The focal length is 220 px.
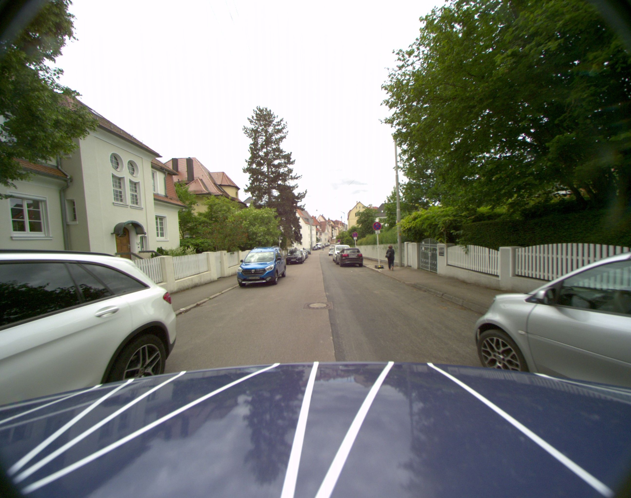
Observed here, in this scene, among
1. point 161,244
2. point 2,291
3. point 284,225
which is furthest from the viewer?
point 284,225

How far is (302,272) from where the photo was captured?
1601 cm

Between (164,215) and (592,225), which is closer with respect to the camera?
(592,225)

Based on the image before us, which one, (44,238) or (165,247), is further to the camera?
(165,247)

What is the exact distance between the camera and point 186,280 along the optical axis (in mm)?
9748

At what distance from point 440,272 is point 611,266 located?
609cm

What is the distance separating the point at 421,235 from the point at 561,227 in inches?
316

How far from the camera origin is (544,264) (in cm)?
565

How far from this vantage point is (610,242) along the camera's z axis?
462cm

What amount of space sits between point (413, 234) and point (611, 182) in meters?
7.19

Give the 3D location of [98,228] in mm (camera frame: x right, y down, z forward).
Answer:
(-10643, -1111, 10828)

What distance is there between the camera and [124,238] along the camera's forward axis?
41.1 feet

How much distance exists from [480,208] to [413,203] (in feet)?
36.0

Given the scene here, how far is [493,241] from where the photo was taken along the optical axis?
7.67m

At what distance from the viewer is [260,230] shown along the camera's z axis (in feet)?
64.8

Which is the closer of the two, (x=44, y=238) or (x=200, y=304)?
(x=200, y=304)

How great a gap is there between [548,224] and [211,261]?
43.7 ft

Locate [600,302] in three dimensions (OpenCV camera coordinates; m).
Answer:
(2.25, 0.41, 1.76)

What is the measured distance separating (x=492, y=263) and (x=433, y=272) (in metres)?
4.44

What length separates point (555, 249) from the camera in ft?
18.8

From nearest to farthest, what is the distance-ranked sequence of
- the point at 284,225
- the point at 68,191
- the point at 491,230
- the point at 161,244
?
the point at 491,230, the point at 68,191, the point at 161,244, the point at 284,225

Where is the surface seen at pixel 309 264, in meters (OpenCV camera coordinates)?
(-0.80, 1.38, 23.93)

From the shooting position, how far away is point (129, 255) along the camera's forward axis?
11.6m
